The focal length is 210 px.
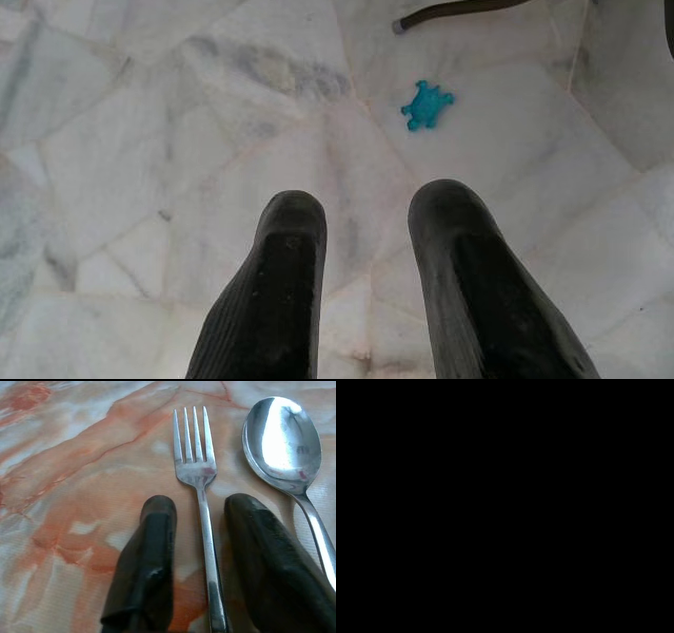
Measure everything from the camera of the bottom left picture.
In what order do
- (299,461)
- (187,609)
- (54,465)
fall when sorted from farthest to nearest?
(54,465) → (299,461) → (187,609)

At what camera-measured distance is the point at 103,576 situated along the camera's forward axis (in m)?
0.10

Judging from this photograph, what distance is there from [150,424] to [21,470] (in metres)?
0.09

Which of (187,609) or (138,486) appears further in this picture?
(138,486)

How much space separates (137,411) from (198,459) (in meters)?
0.07

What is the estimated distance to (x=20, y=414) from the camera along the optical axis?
0.18 meters

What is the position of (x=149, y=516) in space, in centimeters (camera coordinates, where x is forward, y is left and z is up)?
(9.1, 0.8, -0.5)

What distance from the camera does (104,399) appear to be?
18.1cm

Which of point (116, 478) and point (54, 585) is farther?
point (116, 478)

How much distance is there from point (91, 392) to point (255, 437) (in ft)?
0.50

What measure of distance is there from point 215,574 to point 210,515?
34mm

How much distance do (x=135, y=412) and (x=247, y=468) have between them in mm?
99

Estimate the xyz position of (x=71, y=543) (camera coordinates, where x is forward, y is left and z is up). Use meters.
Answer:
(0.107, 0.049, -0.019)

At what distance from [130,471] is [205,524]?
2.26 inches

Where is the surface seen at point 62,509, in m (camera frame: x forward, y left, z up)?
(0.119, 0.059, -0.002)

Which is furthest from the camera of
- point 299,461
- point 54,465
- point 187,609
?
point 54,465

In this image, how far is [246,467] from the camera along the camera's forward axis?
0.12m

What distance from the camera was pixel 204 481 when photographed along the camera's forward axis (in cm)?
11.4

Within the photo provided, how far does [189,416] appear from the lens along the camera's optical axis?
0.498ft

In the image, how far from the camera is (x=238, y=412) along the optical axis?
0.490 feet

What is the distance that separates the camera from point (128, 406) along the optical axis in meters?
0.17

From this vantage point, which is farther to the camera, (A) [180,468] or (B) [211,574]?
(A) [180,468]

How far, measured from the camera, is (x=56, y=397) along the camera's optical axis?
0.19 metres
